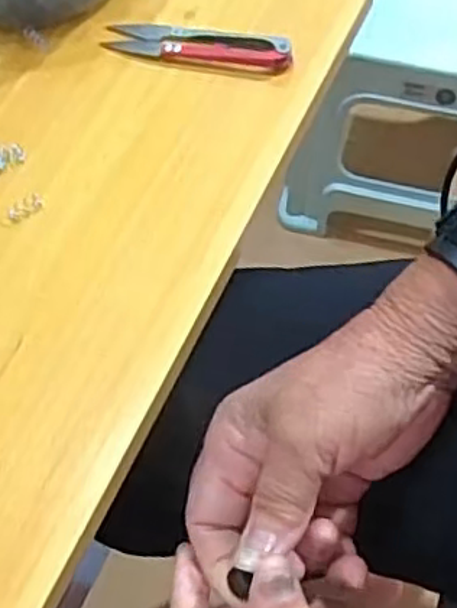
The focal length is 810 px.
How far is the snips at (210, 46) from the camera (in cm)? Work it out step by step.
Edges: (108, 39), (292, 59)
Physical span ≈ 9.8 cm
Span in the image = sqrt((292 - 108)^2 + (59 - 39)^2) = 185 px
Distance from the camera = focal length * physical span / span in the image = 810 * 9.8 / 185 = 42.9 cm
